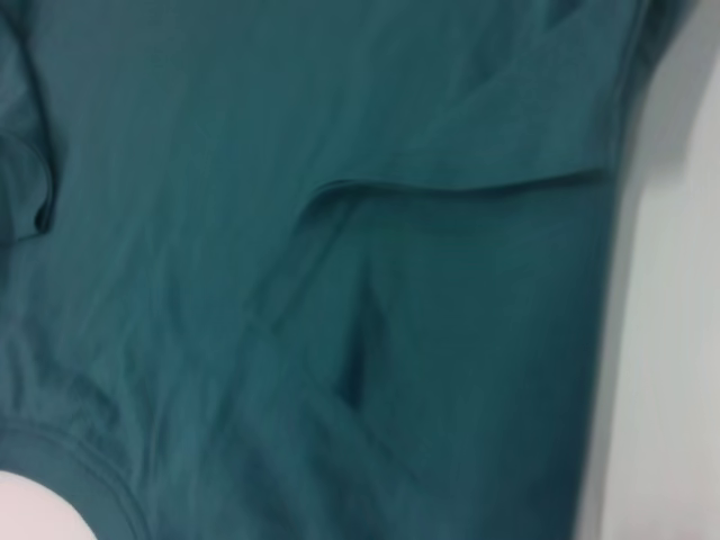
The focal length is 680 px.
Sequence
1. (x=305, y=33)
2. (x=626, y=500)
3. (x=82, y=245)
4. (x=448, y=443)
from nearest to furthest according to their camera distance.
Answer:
(x=626, y=500)
(x=448, y=443)
(x=305, y=33)
(x=82, y=245)

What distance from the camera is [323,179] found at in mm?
304

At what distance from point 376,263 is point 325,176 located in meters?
0.06

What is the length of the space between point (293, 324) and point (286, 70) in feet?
0.44

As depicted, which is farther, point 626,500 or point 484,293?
point 484,293

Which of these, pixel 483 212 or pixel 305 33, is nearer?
pixel 483 212

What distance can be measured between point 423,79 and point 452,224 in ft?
0.23

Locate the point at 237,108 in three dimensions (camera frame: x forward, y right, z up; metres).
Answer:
(0.351, -0.066, 0.084)

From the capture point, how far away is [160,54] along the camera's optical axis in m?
0.40

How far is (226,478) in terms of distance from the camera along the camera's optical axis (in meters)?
0.28

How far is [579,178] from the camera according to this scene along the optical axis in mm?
236

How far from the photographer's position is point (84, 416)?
344 mm

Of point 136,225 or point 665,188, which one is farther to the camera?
point 136,225

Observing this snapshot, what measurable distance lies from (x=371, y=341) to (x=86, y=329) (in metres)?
0.18

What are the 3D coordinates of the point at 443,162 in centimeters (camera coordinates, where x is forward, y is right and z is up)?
(26.5, 3.0, 4.3)

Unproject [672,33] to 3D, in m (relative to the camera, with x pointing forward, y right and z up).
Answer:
(0.234, 0.104, 0.082)

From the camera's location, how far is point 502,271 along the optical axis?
24.3 cm

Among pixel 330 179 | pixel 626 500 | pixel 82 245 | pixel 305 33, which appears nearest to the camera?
pixel 626 500

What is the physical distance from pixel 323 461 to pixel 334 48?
0.623 ft

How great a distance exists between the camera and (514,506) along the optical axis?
21.8 cm

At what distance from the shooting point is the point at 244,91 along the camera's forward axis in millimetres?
352

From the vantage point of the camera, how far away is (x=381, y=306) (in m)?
0.27

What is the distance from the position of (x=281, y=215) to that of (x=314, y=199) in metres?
0.03
